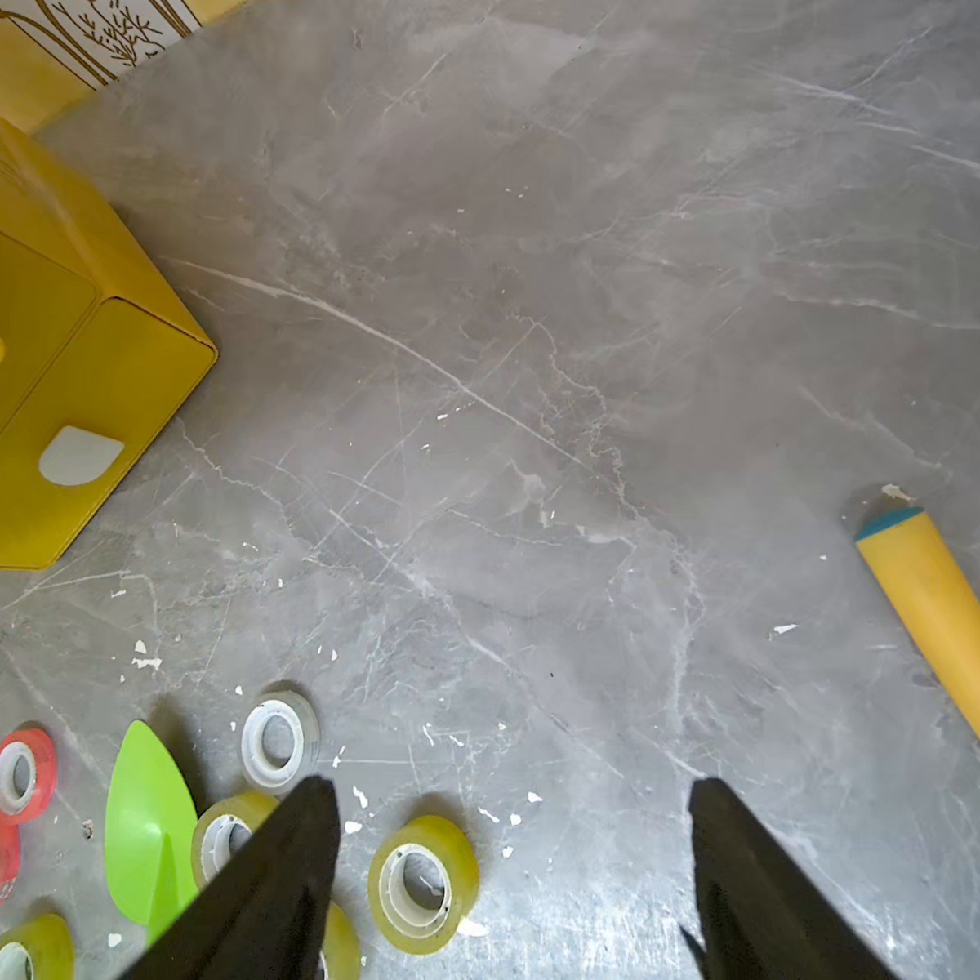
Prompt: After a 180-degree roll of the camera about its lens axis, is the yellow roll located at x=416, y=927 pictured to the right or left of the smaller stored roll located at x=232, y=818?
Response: Left

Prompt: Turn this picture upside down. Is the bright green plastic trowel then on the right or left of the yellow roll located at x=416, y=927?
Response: Right

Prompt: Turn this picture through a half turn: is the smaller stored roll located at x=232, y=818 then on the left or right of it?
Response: Right

